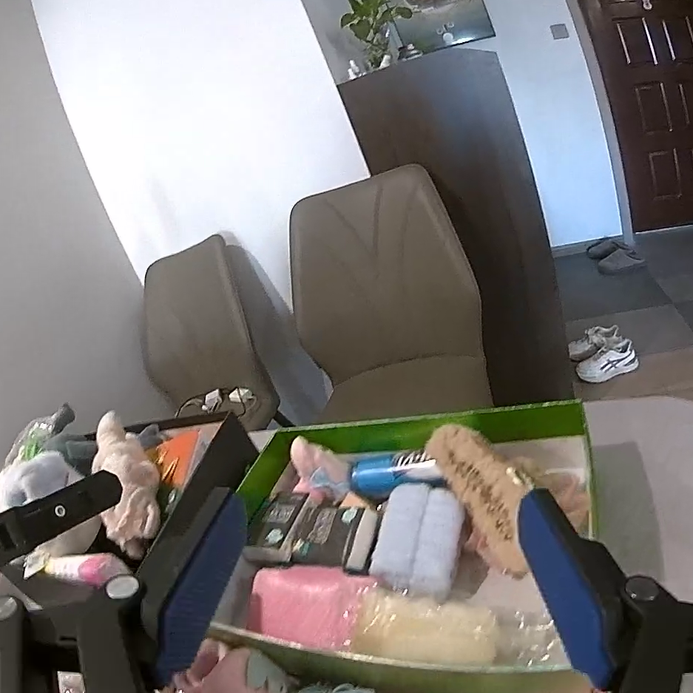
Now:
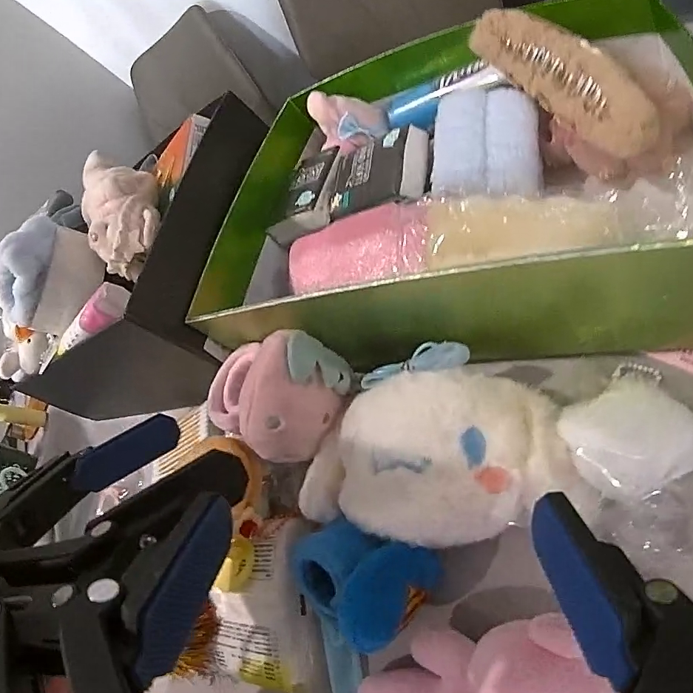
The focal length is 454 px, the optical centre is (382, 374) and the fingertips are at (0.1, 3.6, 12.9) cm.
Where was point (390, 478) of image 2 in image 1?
out of view
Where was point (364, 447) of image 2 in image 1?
out of view
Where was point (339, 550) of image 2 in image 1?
out of view
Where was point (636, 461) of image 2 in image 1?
out of view
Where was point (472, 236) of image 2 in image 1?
[389, 627]
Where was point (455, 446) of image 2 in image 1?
out of view
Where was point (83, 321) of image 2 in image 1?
[82, 570]
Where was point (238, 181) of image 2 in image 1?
[225, 496]
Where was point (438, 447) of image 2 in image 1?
out of view
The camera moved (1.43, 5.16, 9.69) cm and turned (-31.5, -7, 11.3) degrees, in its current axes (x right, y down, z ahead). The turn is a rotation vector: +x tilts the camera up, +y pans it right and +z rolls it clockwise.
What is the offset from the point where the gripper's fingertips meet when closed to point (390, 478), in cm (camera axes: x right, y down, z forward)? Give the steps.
Same point in image 1: out of view, so can't triangulate
Depth ≈ 16.7 cm
Right of the camera = (x - centre x) × depth / focal length = (390 - 382) × 16.7 / 454 = 0.3 cm
Down from the camera = (y - centre y) × depth / focal length = (478 - 374) × 16.7 / 454 = 3.8 cm
From the fingertips = (right, down, depth) - fingertips = (0.3, 3.8, 16.7) - (0.1, 3.6, 12.9) = (0.2, 0.2, 3.8) cm
If I closed now, would that point be between the fingertips? no
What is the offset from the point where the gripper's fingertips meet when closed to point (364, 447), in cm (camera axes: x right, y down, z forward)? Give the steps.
Same point in image 1: out of view, so can't triangulate
Depth ≈ 17.8 cm
Right of the camera = (x - centre x) × depth / focal length = (364 - 382) × 17.8 / 454 = -0.7 cm
Down from the camera = (y - centre y) × depth / focal length = (447 - 374) × 17.8 / 454 = 2.9 cm
From the fingertips = (right, down, depth) - fingertips = (-0.7, 2.9, 17.8) - (0.1, 3.6, 12.9) = (-0.8, -0.7, 4.9) cm
If I closed now, would that point be between the fingertips? no
